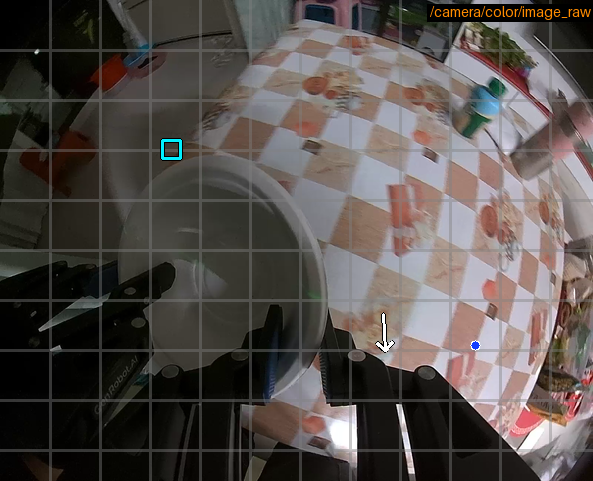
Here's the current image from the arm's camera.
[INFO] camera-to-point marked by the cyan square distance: 93.0 cm
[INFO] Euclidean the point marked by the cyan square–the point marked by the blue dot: 130.3 cm
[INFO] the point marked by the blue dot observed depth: 22.8 cm
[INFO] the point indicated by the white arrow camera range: 23.7 cm
